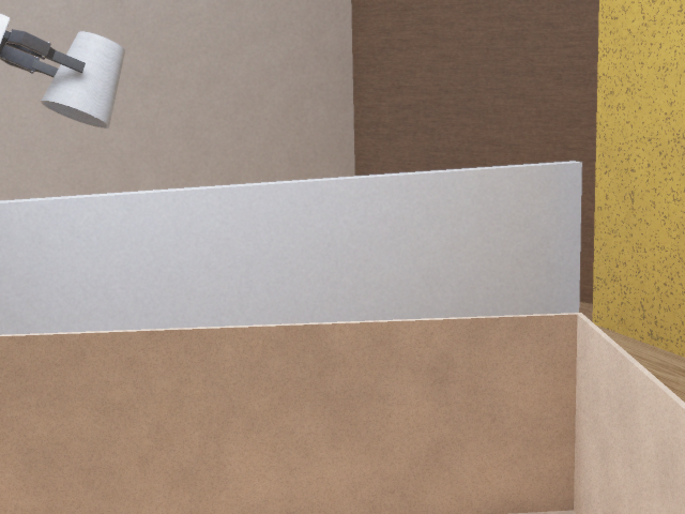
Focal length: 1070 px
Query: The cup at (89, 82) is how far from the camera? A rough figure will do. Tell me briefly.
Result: Somewhere near 134 centimeters.
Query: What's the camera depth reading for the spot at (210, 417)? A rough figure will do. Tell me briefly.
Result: 85 centimeters or so.
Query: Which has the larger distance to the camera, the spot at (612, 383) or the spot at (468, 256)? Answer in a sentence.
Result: The spot at (468, 256), it's more distant.
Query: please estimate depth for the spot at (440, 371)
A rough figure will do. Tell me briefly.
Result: Roughly 85 centimeters.
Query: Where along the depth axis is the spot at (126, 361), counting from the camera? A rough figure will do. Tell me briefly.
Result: Close to 84 centimeters.
